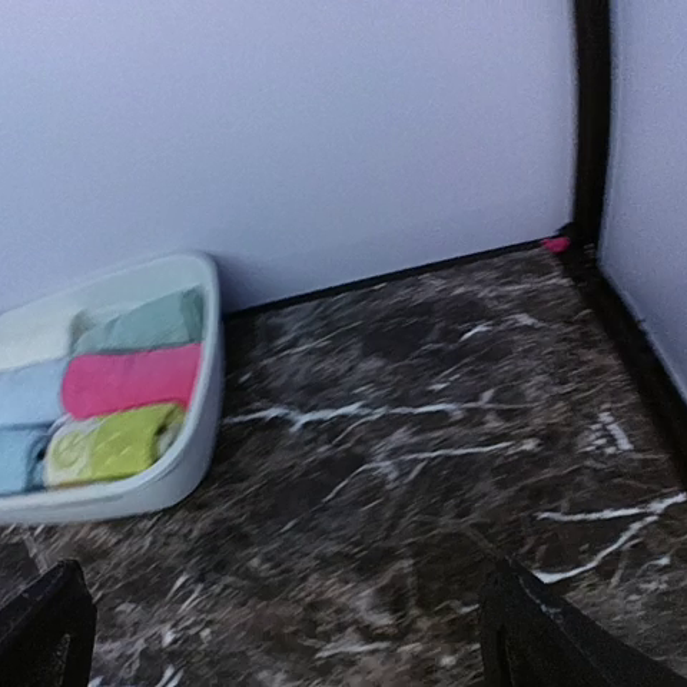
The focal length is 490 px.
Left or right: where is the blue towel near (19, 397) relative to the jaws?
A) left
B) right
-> A) left
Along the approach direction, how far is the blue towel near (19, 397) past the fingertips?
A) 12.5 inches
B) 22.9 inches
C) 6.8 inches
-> A) 12.5 inches
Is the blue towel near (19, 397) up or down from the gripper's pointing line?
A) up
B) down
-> B) down
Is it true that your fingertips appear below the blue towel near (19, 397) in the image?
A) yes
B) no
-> A) yes
